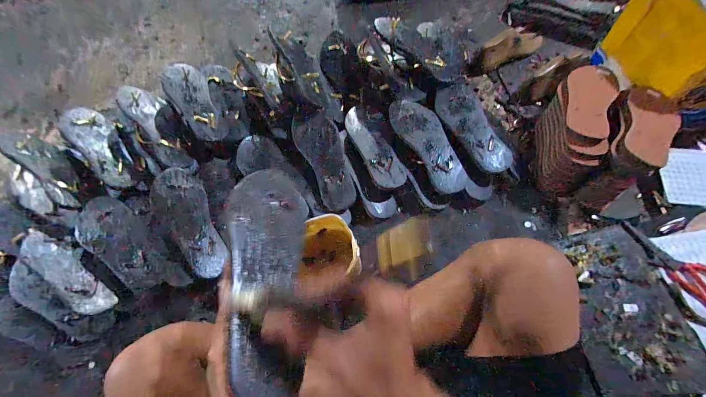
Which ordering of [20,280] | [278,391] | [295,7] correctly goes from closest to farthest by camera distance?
[278,391], [20,280], [295,7]

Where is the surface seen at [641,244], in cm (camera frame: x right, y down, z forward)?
(53.3, 8.4, 55.2)

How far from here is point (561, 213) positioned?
0.574 m

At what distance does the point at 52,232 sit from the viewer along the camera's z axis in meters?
0.608

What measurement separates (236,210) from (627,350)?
0.737 meters

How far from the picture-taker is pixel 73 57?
0.951 metres

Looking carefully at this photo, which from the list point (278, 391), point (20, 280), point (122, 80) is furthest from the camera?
point (122, 80)

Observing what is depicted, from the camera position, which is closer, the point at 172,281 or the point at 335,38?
the point at 172,281

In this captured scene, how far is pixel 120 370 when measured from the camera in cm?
35.4

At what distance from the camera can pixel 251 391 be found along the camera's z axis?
0.241m

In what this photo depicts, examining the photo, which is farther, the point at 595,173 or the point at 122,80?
the point at 122,80

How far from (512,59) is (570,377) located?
72.6 cm

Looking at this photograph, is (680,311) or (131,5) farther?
(131,5)

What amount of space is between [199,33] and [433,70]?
0.784 m

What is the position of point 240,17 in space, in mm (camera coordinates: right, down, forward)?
(-374, -599, 993)

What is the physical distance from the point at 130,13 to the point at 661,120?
57.83 inches

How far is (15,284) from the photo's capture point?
571mm

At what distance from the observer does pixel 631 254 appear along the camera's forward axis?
1.783 ft

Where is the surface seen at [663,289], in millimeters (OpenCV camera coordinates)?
(538, 157, 519)

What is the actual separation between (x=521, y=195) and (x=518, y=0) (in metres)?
0.685

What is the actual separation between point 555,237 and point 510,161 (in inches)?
6.61

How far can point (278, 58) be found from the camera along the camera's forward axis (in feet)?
2.427

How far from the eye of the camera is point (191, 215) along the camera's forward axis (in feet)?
1.977
